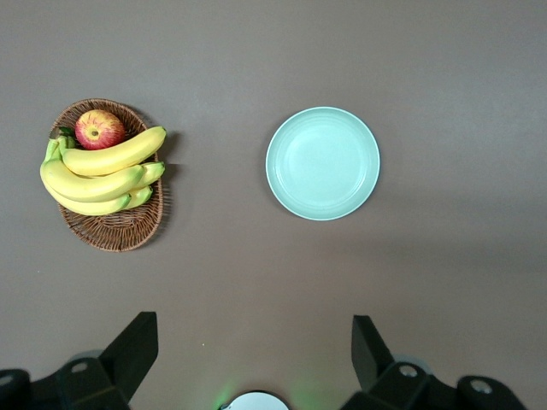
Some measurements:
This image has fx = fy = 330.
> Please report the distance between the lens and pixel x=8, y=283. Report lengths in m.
0.684 meters
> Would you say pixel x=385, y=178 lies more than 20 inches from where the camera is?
yes
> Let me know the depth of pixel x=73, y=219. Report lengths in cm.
62.3 centimeters
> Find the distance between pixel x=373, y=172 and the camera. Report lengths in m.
0.578 meters
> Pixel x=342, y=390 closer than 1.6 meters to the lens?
yes
